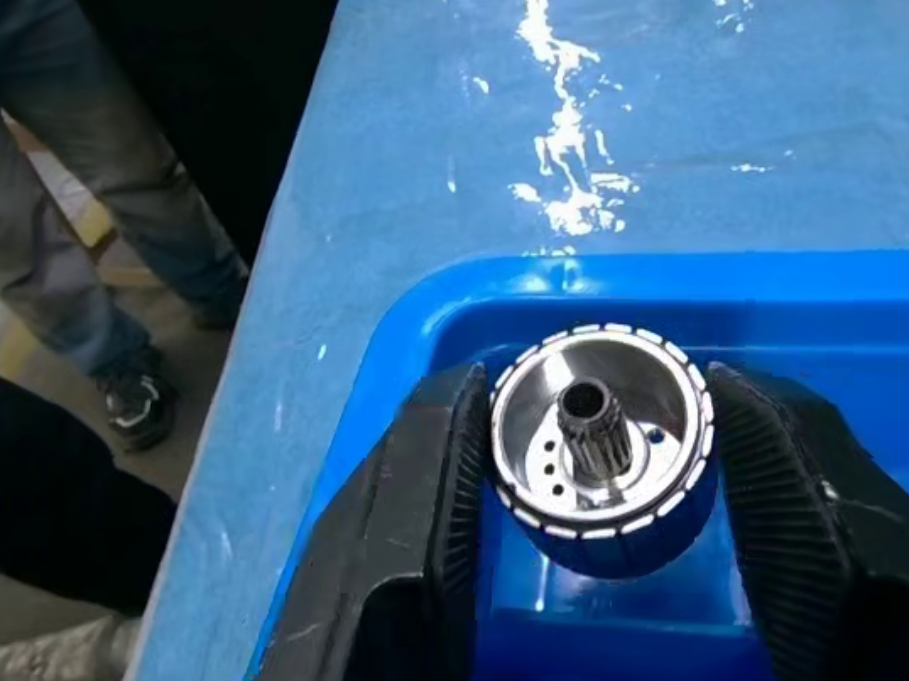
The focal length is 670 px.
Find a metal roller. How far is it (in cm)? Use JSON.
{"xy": [602, 411], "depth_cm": 8.8}
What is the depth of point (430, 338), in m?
0.138
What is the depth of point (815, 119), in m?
0.241
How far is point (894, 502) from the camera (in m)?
0.066
